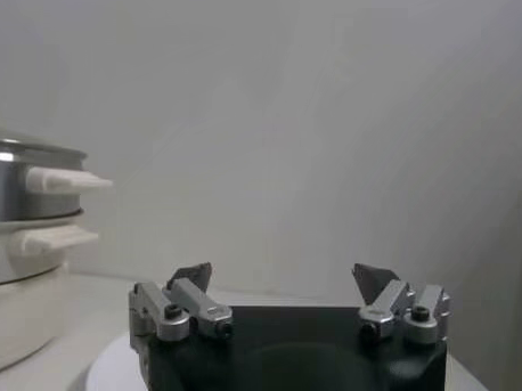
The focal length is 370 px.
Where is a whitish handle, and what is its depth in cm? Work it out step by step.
Position in the image: (48, 239)
Edges: (10, 245), (98, 235)
Apparent size = sqrt((98 - 10)^2 + (245 - 235)^2) = 89 px
Physical size ≈ 8.8 cm
Distance = focal length * physical size / apparent size = 370 * 8.8 / 89 = 36.6 cm
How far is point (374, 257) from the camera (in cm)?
71.2
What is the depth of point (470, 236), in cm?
71.5
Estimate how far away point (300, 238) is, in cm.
70.8
